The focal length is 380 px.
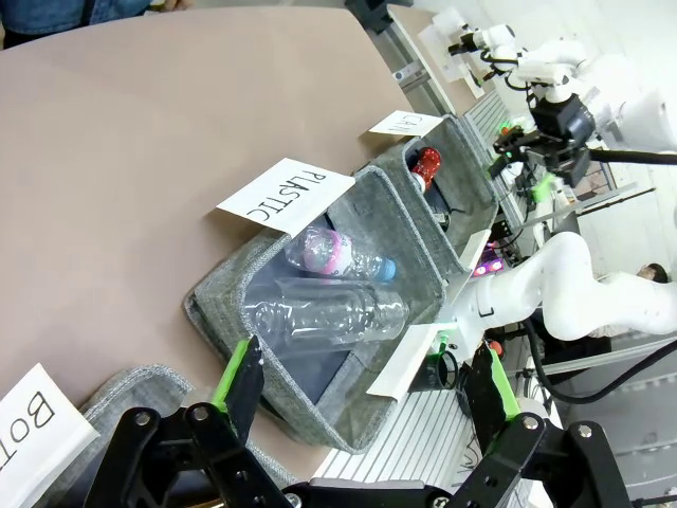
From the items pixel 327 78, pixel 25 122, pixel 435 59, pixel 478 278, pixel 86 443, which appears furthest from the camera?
pixel 435 59

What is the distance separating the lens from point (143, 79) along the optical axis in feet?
1.238

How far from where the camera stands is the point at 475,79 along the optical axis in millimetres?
1844

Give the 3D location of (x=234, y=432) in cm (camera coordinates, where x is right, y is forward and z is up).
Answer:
(-2.7, 8.9, -4.4)

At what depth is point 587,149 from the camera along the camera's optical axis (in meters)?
0.438

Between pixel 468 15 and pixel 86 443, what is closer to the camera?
pixel 86 443

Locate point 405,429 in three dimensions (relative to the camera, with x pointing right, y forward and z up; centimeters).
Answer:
(14.1, 74.7, -35.7)

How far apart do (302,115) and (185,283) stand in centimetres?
32.2

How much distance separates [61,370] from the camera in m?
0.258

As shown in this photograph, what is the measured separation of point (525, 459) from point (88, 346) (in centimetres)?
33.7

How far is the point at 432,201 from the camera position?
75.5 cm

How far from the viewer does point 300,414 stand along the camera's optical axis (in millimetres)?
339

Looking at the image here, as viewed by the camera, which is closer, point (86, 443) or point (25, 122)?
point (86, 443)

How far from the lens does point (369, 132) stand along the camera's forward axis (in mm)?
669

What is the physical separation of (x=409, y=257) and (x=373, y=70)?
0.465 meters

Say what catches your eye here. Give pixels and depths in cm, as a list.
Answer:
- PLASTIC bin (365, 209): 51.3 cm

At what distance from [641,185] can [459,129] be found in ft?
7.510

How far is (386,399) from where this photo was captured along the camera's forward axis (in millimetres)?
412
